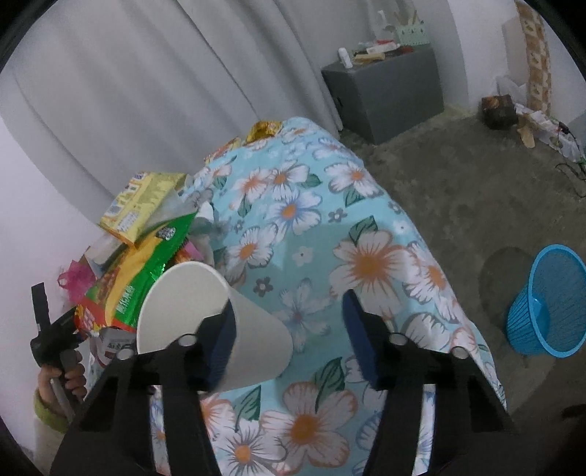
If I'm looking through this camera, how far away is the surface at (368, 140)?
1.051 meters.
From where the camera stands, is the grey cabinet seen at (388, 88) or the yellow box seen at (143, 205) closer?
The yellow box.
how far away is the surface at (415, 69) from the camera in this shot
0.725 meters.
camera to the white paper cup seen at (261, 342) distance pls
0.105 meters.
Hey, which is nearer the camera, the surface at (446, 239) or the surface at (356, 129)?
The surface at (446, 239).
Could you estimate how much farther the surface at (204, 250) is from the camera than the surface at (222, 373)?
0.160 meters.
